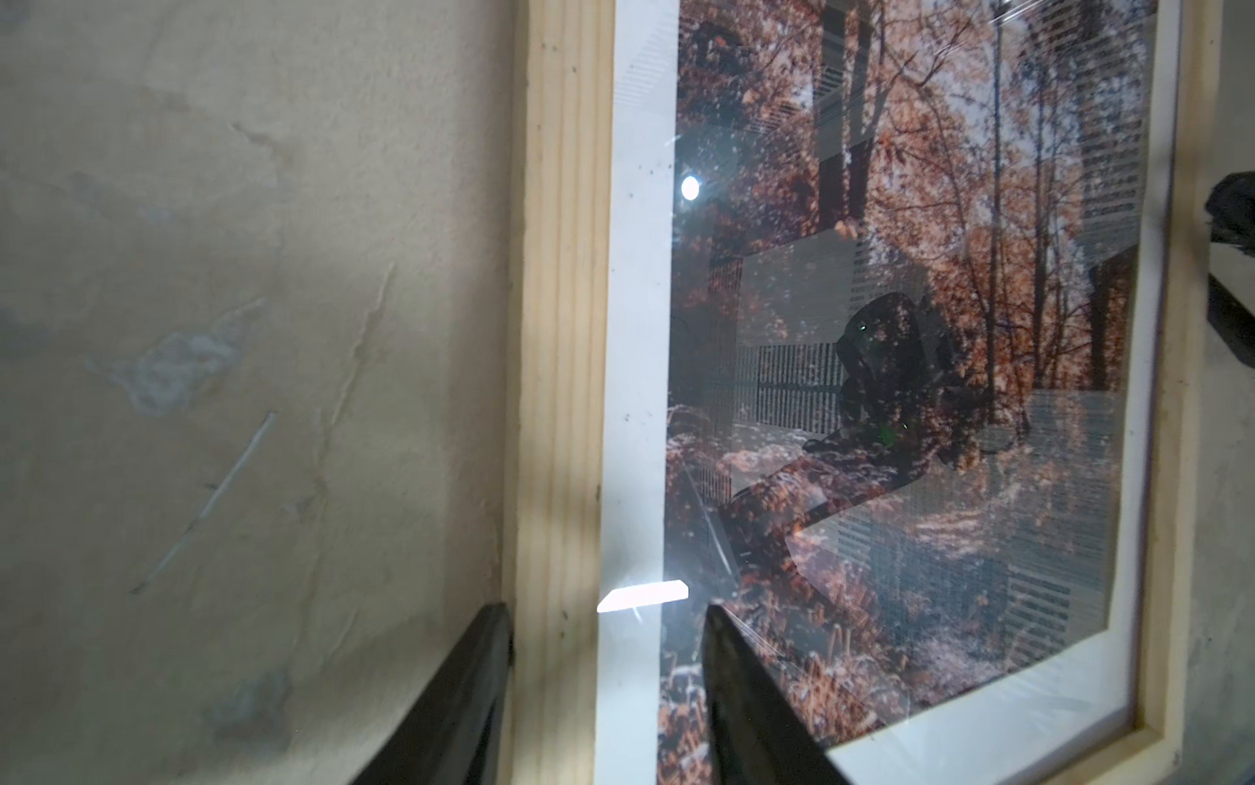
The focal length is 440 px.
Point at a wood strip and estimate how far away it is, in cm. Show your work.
Location: (564, 31)
Opposite edges: (507, 390), (602, 393)
Span in the image = √((602 - 507)² + (393 - 390)²) = 95 px
Physical span ≈ 2.2 cm
Distance from the camera = focal length · physical span / span in the image = 440 · 2.2 / 95 = 10.2 cm
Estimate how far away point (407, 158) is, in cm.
10.3
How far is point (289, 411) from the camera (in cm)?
9.6
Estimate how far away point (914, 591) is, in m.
0.163
